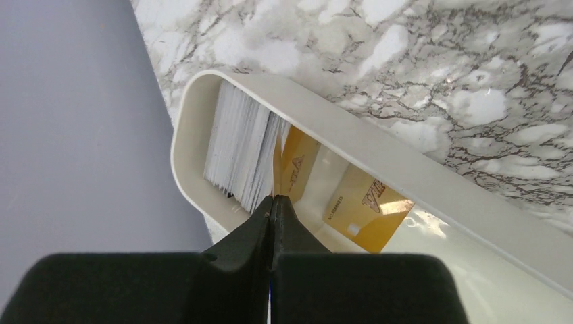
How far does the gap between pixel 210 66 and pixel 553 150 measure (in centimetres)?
27.3

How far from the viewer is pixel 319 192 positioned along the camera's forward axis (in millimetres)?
248

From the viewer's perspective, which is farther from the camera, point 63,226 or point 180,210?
point 180,210

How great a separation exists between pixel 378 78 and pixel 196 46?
0.185 metres

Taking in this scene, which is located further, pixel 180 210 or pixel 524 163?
pixel 180 210

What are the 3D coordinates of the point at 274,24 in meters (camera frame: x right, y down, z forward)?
(-0.012, -0.116, 0.240)

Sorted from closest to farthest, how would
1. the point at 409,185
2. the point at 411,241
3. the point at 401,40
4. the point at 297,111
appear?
the point at 409,185 < the point at 297,111 < the point at 401,40 < the point at 411,241

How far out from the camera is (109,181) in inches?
12.25

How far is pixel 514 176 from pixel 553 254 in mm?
54

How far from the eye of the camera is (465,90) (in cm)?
18.1

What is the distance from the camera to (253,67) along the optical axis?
0.854ft

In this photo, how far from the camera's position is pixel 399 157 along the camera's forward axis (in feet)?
0.568

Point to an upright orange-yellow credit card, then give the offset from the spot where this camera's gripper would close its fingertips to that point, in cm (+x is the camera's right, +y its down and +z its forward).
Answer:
(296, 163), offset (1.3, -2.1, 8.8)

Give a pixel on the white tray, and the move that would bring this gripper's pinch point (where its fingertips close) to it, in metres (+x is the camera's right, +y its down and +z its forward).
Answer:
[405,169], offset (0.071, -0.016, 0.010)

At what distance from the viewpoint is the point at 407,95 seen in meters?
0.199

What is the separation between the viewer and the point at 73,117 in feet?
0.978

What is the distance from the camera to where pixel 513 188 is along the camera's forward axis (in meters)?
0.179

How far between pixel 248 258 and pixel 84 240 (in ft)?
0.945

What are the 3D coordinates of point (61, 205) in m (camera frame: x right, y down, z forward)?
(-0.215, 0.038, 0.274)
